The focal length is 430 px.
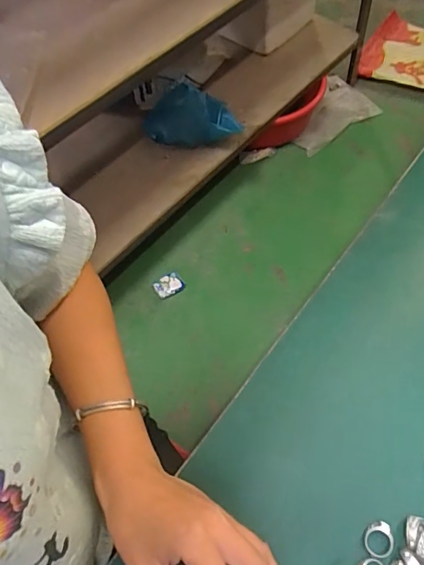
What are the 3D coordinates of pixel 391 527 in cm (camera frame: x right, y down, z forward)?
(13.6, 18.5, 31.5)

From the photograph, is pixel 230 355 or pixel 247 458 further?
pixel 230 355

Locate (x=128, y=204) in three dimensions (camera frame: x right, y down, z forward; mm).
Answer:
(-226, -218, 1232)

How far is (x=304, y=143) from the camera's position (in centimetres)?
144.1

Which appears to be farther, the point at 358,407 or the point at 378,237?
the point at 378,237

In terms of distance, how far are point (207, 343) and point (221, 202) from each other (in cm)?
55.9

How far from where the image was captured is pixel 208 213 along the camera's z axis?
146.2cm

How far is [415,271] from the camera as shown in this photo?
429mm

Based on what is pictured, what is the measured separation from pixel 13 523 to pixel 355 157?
151.0 cm

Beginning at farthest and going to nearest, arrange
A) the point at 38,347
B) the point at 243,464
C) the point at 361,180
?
the point at 361,180 > the point at 243,464 > the point at 38,347

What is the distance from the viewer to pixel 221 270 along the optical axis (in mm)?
1281

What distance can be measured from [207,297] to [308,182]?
1.880 ft

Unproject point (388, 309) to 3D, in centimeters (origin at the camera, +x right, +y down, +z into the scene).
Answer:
(17.6, 2.6, 41.4)

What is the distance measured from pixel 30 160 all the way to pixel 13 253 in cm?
5.5

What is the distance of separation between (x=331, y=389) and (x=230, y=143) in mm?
1001

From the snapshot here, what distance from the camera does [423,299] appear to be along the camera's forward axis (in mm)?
415

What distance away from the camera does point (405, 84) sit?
1.504 metres

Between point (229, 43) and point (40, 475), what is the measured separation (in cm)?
157.5

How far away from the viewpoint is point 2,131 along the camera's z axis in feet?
0.811

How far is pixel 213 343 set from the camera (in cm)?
112.2

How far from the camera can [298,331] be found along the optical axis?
403 millimetres

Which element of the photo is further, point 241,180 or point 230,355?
point 241,180

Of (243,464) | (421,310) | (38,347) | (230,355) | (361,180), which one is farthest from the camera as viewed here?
(361,180)
